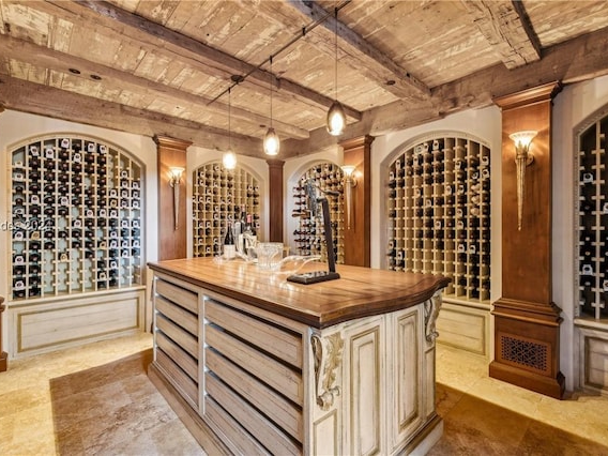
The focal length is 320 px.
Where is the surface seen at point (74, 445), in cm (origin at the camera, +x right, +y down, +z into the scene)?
(-146, 139, 206)

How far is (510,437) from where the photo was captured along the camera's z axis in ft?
6.80

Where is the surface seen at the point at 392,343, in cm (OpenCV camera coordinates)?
(48, 62, 171)

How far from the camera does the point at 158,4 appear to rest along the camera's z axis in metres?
2.16

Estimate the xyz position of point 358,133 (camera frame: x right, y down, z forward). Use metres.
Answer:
(0.74, -1.28, 4.29)

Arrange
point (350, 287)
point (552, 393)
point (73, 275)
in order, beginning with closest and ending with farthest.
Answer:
1. point (350, 287)
2. point (552, 393)
3. point (73, 275)

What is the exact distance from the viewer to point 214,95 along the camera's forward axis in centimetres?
364

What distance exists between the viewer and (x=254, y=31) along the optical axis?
2.46 meters

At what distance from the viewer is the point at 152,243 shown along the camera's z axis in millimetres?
4301

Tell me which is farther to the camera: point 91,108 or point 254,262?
point 91,108

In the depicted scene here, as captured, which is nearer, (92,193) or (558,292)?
(558,292)

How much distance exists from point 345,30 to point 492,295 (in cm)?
276

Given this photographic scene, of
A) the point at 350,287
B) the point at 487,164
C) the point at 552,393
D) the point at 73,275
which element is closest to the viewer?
the point at 350,287

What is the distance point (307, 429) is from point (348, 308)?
545 mm

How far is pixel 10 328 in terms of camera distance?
11.1ft

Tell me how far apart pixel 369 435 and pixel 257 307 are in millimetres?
862

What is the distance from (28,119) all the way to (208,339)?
3.26 metres

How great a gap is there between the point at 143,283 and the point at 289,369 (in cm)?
347

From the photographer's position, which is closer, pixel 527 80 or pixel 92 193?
pixel 527 80

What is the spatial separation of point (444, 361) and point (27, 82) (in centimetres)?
521

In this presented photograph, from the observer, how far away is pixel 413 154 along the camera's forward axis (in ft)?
12.9

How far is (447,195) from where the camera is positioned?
11.6 ft

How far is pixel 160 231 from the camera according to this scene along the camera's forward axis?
431cm
